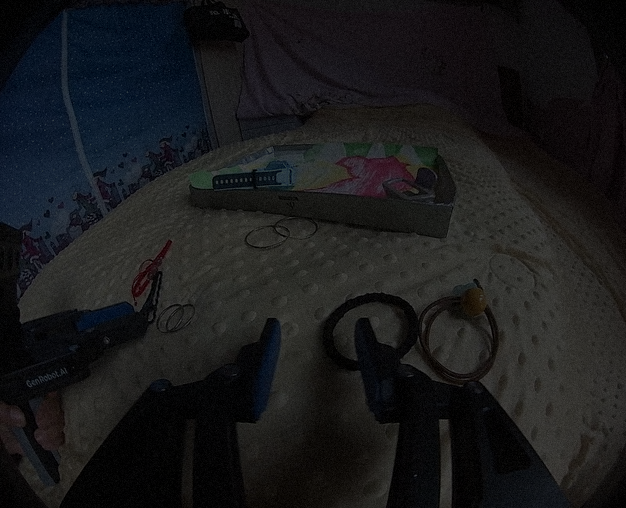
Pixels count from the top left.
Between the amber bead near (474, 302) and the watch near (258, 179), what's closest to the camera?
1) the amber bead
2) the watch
1) the amber bead
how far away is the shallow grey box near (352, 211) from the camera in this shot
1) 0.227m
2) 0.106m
1) 0.227m
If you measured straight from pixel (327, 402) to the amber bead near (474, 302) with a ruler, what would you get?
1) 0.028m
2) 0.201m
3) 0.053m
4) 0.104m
4) 0.104m
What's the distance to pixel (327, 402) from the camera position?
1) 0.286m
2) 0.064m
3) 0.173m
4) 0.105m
4) 0.105m
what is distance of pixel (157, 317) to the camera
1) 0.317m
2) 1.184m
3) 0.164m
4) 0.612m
3) 0.164m
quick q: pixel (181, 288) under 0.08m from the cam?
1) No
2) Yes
1) No
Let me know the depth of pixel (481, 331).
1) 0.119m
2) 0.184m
1) 0.119m
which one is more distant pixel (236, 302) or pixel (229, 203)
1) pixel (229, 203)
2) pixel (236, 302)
1) pixel (229, 203)
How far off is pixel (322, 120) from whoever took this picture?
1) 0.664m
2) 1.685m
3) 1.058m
3) 1.058m
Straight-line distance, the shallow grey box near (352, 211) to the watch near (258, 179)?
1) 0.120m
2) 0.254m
1) 0.120m
